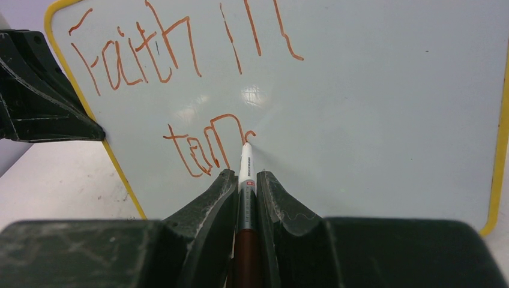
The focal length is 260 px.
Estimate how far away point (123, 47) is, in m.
0.222
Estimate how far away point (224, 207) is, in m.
0.089
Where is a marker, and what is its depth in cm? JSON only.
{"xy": [246, 254], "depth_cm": 9.2}
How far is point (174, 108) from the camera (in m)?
0.235
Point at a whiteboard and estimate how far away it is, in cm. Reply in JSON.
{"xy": [359, 82], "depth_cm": 19.2}
